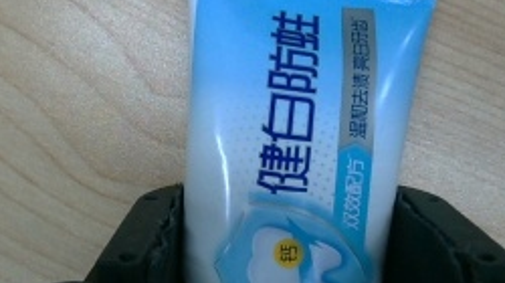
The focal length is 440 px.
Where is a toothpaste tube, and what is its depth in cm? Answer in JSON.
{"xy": [312, 19], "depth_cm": 9.7}
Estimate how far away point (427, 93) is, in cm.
10.9
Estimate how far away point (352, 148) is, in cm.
9.0
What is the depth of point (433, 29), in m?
0.109
